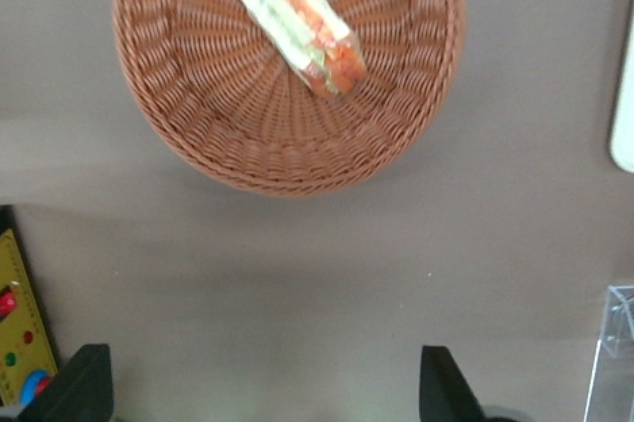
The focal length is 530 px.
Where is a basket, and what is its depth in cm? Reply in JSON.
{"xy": [211, 83], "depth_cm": 49.9}
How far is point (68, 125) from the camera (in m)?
0.524
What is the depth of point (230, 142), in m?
0.510
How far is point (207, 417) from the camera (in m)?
0.657
